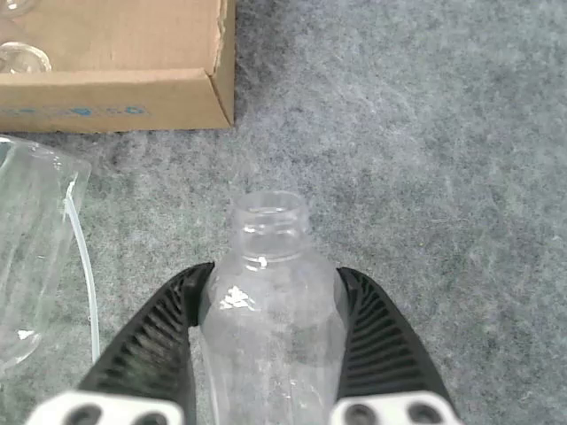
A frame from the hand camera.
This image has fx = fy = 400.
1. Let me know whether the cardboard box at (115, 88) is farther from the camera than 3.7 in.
Yes.
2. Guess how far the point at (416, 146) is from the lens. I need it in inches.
7.4
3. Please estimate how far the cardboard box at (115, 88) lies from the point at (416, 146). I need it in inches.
5.2
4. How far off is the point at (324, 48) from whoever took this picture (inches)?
7.8
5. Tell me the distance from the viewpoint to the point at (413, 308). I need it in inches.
7.1
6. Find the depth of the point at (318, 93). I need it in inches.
7.7
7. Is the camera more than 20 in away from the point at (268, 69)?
No.
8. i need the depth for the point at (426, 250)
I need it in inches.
7.2
